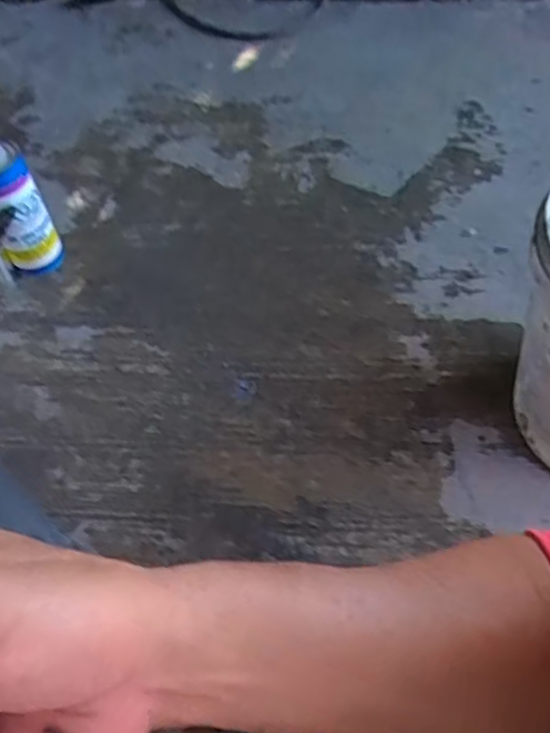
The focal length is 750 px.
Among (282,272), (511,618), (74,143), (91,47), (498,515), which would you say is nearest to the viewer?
(511,618)

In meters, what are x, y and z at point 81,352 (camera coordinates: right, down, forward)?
(-0.277, -0.021, 1.072)

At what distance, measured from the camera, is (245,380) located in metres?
1.02

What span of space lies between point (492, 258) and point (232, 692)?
0.96m

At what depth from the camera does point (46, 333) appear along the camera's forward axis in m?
1.11

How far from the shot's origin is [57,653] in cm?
22.2

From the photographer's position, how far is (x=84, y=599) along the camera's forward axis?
0.763 feet

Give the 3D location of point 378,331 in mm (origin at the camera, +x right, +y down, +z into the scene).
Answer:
(147, -50, 1057)

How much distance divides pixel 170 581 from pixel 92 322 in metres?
0.88

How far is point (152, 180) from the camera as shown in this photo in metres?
1.29

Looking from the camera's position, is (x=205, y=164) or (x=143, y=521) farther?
(x=205, y=164)

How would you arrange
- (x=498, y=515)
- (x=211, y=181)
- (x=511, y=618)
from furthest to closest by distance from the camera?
1. (x=211, y=181)
2. (x=498, y=515)
3. (x=511, y=618)

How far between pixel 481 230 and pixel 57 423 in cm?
70.2

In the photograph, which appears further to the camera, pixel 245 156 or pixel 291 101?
pixel 291 101

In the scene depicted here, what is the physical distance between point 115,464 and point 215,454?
0.13m

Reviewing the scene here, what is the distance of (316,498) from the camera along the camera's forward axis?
909 millimetres

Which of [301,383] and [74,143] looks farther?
[74,143]

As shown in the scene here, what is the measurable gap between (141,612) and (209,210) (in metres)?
1.03

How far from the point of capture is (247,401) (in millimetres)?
1001

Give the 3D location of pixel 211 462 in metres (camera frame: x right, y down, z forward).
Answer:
(-0.082, 0.124, 0.957)

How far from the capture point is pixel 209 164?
129.9 cm

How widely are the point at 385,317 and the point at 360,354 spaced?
2.90 inches

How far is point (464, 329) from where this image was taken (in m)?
1.04
